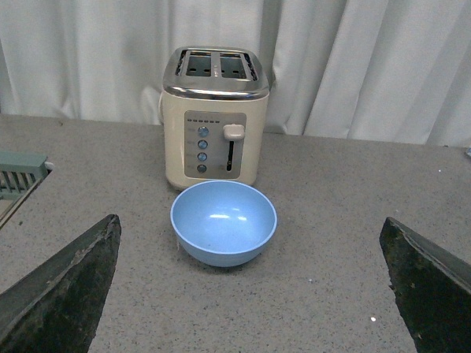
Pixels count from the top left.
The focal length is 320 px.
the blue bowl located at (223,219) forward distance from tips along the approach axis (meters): 0.287
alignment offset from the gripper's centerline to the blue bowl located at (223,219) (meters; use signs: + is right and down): [-0.002, 0.227]
